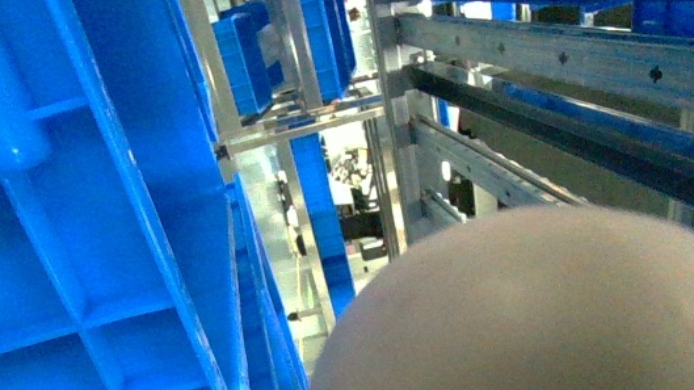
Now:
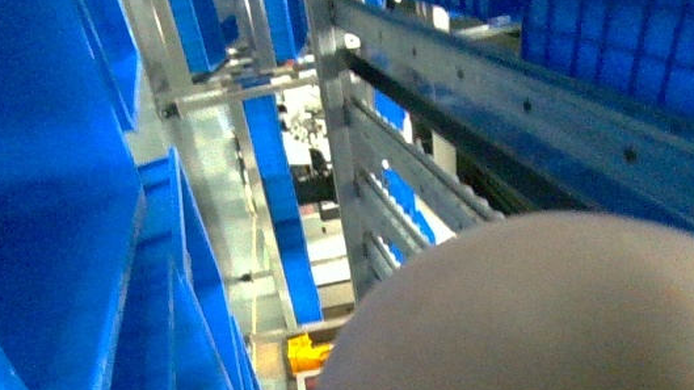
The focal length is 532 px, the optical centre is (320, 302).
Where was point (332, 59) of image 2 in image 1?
[398, 78]
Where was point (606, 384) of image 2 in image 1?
on the gripper
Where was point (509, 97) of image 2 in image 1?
[630, 69]
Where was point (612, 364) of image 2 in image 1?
on the gripper
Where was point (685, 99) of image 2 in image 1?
out of view
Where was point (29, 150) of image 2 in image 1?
hidden
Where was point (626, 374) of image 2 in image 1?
on the gripper
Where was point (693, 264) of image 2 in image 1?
on the gripper
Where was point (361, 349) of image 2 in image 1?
on the gripper
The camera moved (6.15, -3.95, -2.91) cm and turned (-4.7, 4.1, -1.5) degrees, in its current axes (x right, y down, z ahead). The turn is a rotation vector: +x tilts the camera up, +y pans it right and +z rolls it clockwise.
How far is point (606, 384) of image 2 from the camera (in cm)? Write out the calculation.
In image 1: it moves with the camera, so can't triangulate
Depth by eye ≈ 6.0 cm
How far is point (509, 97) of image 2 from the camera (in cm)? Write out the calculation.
In image 1: (630, 69)
Lens distortion: small
Without the rotation = (630, 69) rotated by (4.7, -4.1, 1.5) degrees = (598, 33)
Shift in x = 598 − 509 = 89 px
Pixels from centre = 598 − 320 = 278 px
Depth = (focal length × move right − pixels from centre × move ahead) / shift = (532 × 6.15 − 278 × (-2.91)) / 89 = (3271.8 − (-808.98)) / 89 = 4080.78 / 89 = 45.9 cm
